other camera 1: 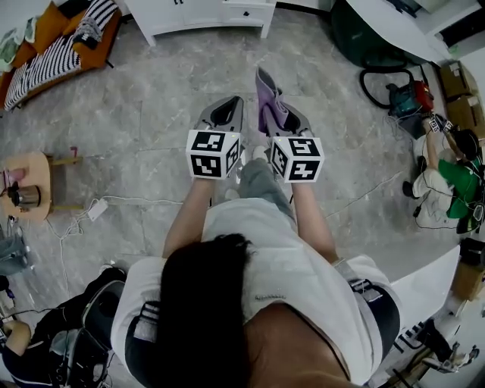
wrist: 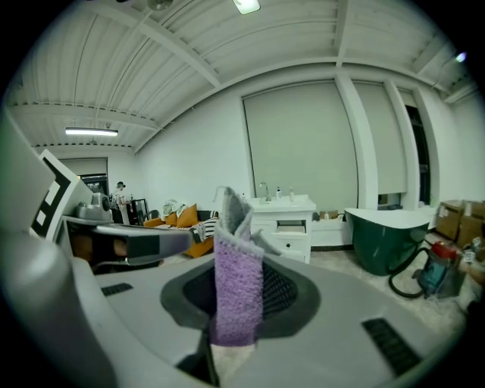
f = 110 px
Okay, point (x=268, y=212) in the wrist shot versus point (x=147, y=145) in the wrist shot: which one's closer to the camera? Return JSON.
{"value": "point (x=268, y=212) in the wrist shot"}
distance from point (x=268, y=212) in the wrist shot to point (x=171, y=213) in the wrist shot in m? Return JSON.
{"value_m": 1.96}
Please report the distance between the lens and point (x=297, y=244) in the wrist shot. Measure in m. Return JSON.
{"value_m": 0.82}
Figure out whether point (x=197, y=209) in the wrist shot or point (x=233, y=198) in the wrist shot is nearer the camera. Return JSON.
{"value": "point (x=233, y=198) in the wrist shot"}
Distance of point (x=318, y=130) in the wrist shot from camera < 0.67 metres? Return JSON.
{"value": false}
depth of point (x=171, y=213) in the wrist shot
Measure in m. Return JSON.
{"value_m": 2.06}
